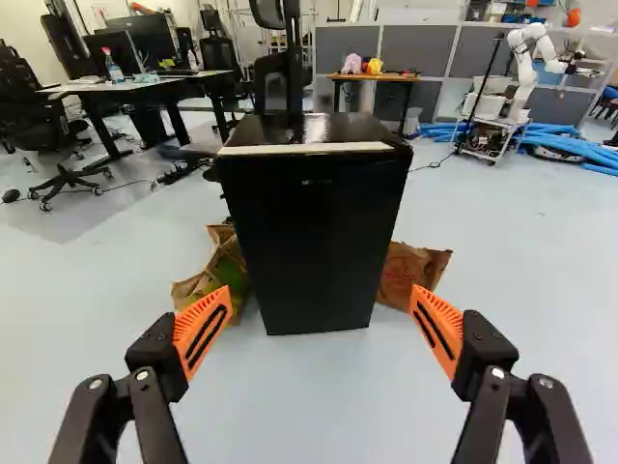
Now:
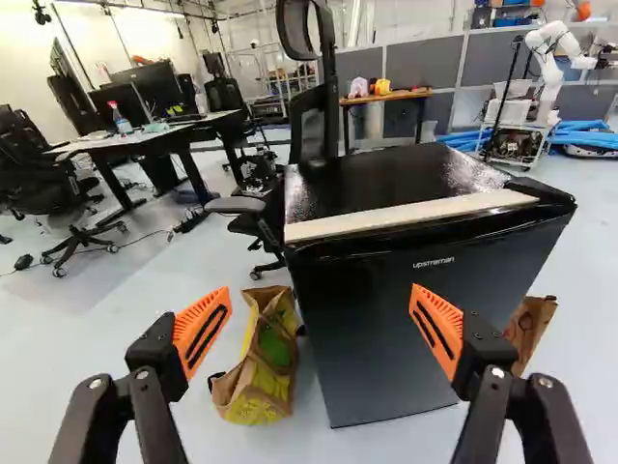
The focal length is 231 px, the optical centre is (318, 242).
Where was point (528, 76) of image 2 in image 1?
[509, 75]
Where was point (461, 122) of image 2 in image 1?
[445, 112]
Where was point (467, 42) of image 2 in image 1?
[459, 33]
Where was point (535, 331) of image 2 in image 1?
[434, 276]
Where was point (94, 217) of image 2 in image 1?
[81, 161]
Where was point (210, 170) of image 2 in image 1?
[200, 131]
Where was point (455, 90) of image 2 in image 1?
[443, 80]
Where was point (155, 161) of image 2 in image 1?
[144, 113]
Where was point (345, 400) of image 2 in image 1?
[274, 306]
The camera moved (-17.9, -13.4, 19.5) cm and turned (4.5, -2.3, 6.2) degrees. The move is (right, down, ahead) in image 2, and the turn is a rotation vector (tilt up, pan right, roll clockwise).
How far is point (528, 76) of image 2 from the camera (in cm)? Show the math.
Match in image 1: (509, 75)
Lens distortion: too large to triangulate
Depth ≈ 218.9 cm
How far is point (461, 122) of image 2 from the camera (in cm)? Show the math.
Match in image 1: (445, 112)
Lens distortion: small
With the camera's turn undone = (445, 112) rotated by (-4.5, 2.3, -6.2) degrees = (438, 120)
Shift in x = 438 - 461 = -23 px
Pixels from centre = 438 - 318 = 120 px
Depth = (focal length · move right - pixels from centre · move ahead) / shift = (231 · (-17.9) - 120 · 19.5) / (-23) = (-4134.9 - 2340) / (-23) = -6474.9 / (-23) = 281.5 cm
